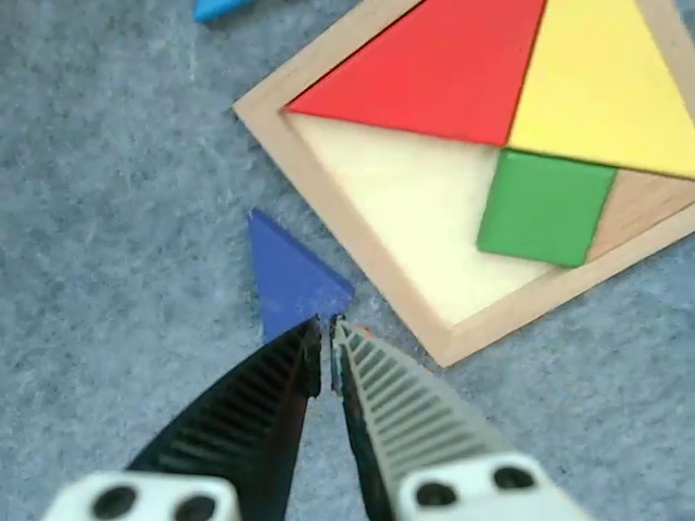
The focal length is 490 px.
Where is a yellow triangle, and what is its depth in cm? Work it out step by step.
Location: (602, 102)
Edge pixels: (530, 67), (679, 92)
Size in the image = sqrt((679 - 530)^2 + (92 - 67)^2) = 151 px
True size ≈ 4.6 cm
Depth = focal length * true size / size in the image = 490 * 4.6 / 151 = 14.9 cm
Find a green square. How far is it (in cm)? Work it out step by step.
Location: (541, 216)
Edge pixels: (487, 197), (598, 218)
Size in the image = sqrt((598 - 487)^2 + (218 - 197)^2) = 113 px
True size ≈ 3.6 cm
Depth = focal length * true size / size in the image = 490 * 3.6 / 113 = 15.6 cm
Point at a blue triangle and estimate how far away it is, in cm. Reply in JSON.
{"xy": [298, 287], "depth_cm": 17.4}
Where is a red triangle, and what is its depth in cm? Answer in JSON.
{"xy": [442, 73], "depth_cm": 14.5}
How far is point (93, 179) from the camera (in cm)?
17.0
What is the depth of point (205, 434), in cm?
8.8
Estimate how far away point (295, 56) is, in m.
0.145
